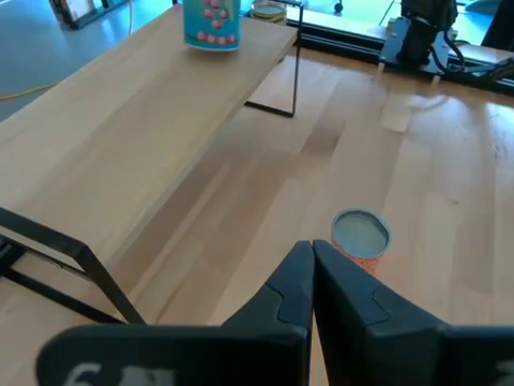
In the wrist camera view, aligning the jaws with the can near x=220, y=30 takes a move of 75 millimetres left and 98 millimetres up.
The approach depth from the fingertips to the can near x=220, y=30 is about 335 millimetres.
